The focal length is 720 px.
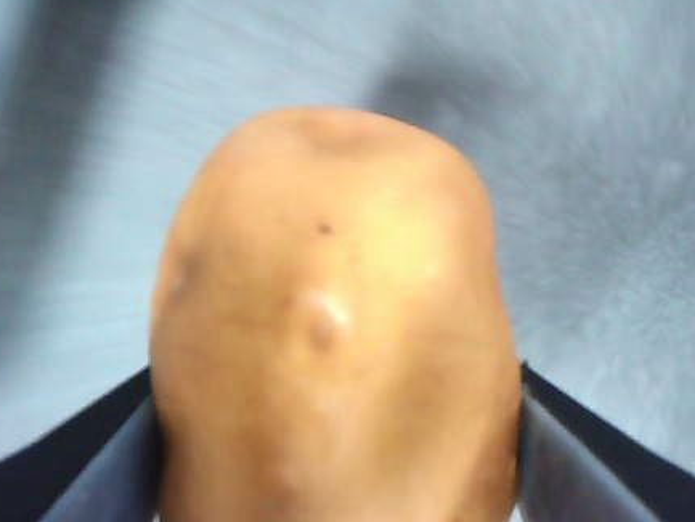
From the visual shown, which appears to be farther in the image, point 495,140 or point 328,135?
point 495,140

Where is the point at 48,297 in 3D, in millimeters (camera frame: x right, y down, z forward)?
(-83, 10, 203)

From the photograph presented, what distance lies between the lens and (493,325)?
0.343 ft

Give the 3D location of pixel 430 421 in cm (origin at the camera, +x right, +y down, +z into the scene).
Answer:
(1.1, 2.1, 9.5)

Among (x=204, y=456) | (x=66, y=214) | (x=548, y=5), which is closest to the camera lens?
(x=204, y=456)

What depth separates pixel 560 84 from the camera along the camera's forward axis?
178mm

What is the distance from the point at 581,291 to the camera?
183mm

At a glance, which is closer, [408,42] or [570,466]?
[570,466]

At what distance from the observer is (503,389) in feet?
0.34

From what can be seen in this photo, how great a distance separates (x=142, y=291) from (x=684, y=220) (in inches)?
5.58

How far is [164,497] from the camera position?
10.8cm

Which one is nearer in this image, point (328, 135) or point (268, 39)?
point (328, 135)

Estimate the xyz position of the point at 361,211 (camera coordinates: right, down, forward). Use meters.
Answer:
(0.002, -0.007, 0.096)

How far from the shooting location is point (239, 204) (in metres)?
0.10

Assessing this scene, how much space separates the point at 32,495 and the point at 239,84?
129 mm

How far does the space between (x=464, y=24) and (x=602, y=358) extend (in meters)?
0.09

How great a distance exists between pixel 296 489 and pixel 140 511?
0.03m

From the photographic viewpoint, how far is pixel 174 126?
193 mm

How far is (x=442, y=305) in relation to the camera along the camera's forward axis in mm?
97

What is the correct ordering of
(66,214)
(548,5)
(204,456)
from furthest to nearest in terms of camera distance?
(66,214) > (548,5) > (204,456)

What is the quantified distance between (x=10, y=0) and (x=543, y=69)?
142 mm

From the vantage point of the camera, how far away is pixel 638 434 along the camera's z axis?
0.18 meters

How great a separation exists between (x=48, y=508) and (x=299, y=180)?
0.163ft
